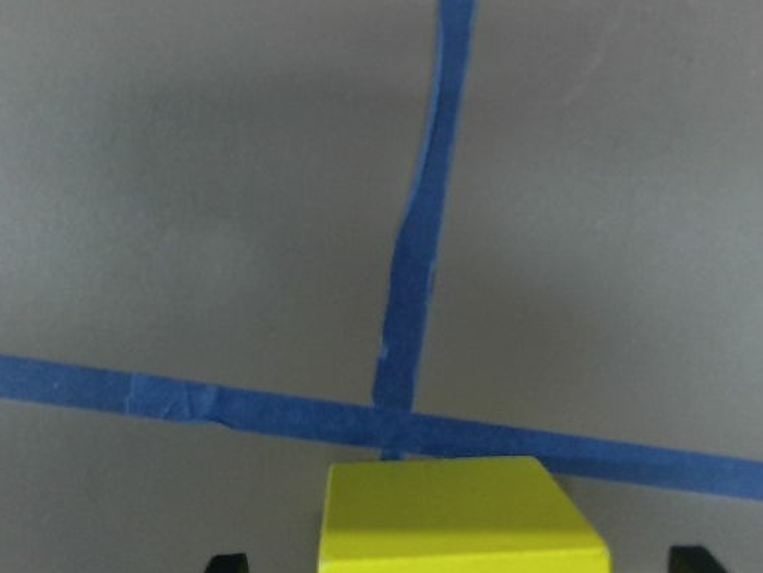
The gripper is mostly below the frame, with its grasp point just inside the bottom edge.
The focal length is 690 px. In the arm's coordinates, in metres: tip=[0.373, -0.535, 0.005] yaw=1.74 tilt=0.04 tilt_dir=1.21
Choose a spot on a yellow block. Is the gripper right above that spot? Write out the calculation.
Yellow block: at (463, 564)
Spot straight below the gripper: (451, 554)
Offset right in the image ≈ -0.003 m
Offset up in the image ≈ 0.023 m
Image right, in the arm's axes = (cos(yaw), sin(yaw)) = (cos(1.74), sin(1.74)) = (-0.168, 0.986)
Image up, in the arm's axes = (-sin(yaw), cos(yaw)) = (-0.986, -0.168)
Move = offset right · image right + offset up · image up = -0.003 · (-0.168, 0.986) + 0.023 · (-0.986, -0.168) = (-0.022, -0.007) m
Goal = tip + move = (0.373, -0.535) + (-0.022, -0.007) = (0.351, -0.542) m
Distance to move = √((-0.022)² + (-0.007)²) = 0.023 m
Lined up (within 0.02 m)? 0.023 ≥ 0.02, so no
